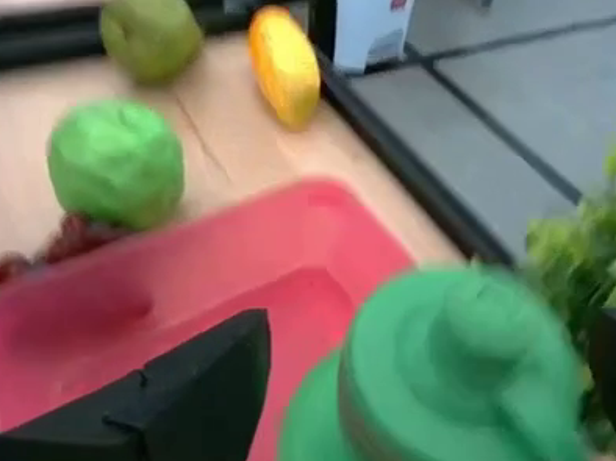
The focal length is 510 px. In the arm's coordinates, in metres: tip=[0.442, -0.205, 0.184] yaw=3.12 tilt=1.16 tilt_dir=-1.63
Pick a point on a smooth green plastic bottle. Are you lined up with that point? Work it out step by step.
Smooth green plastic bottle: pixel (447, 402)
Spot straight below the gripper: (427, 327)
Gap right in the picture ~ 0.000 m
Gap up in the picture ~ -0.022 m
Picture right, in the arm's axes = (cos(yaw), sin(yaw)) = (cos(3.12), sin(3.12)) = (-1.000, 0.022)
Picture up, in the arm's axes = (-sin(yaw), cos(yaw)) = (-0.022, -1.000)
Move = gap right * picture right + gap up * picture up = 0.000 * (-1.000, 0.022) + (-0.022) * (-0.022, -1.000) = (0.000, 0.022) m
Goal = tip + move = (0.442, -0.205) + (0.000, 0.022) = (0.442, -0.183) m
Length of the move = sqrt(0.000**2 + 0.022**2) = 0.022 m
Lined up (within 0.02 m)? 0.022 >= 0.02, so no
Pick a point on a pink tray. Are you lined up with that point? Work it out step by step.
Pink tray: pixel (189, 294)
Spot straight below the gripper: (427, 327)
Gap right in the picture ~ -0.104 m
Gap up in the picture ~ 0.117 m
Picture right, in the arm's axes = (cos(yaw), sin(yaw)) = (cos(3.12), sin(3.12)) = (-1.000, 0.022)
Picture up, in the arm's axes = (-sin(yaw), cos(yaw)) = (-0.022, -1.000)
Move = gap right * picture right + gap up * picture up = -0.104 * (-1.000, 0.022) + 0.117 * (-0.022, -1.000) = (0.101, -0.119) m
Goal = tip + move = (0.442, -0.205) + (0.101, -0.119) = (0.543, -0.324) m
Length of the move = sqrt(0.101**2 + (-0.119)**2) = 0.156 m
Lined up (within 0.02 m)? 0.156 >= 0.02, so no
